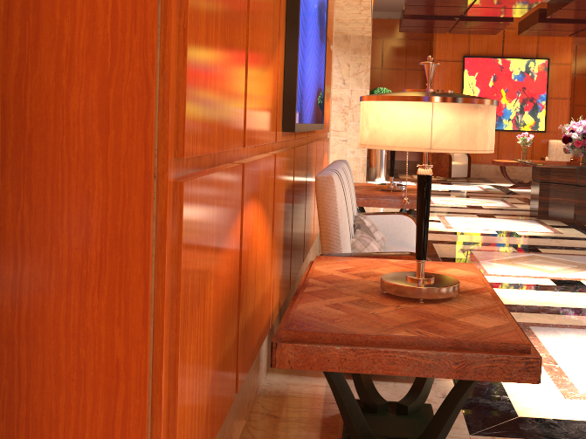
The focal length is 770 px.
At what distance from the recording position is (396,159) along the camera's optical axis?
20.6 m

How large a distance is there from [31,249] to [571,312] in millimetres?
4166

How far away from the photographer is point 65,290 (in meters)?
1.65

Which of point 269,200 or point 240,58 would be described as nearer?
point 240,58

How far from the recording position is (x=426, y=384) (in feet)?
9.84

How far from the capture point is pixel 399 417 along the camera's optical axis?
2.91 m

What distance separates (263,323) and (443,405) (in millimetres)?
900

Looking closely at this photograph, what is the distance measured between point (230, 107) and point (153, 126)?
594 millimetres

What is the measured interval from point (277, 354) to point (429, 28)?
1515 cm

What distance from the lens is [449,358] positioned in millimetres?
2085

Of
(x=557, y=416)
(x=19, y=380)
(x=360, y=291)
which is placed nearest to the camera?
(x=19, y=380)

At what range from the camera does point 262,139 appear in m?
2.82

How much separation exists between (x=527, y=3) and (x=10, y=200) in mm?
12292

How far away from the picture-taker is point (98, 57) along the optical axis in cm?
158

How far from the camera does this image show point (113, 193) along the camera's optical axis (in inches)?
63.5

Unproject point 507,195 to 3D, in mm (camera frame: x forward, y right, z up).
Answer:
(13597, 3804, 418)

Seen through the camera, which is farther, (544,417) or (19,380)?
(544,417)

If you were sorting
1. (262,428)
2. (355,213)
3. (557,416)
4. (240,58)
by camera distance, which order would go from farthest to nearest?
(355,213) → (557,416) → (262,428) → (240,58)

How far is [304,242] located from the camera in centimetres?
492

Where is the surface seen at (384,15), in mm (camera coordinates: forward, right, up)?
(20190, 2435, 5424)

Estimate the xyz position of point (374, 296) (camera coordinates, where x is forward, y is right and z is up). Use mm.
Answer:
(2600, 272, -255)

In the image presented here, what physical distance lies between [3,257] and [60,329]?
0.64 feet

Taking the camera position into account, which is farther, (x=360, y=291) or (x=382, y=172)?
(x=382, y=172)
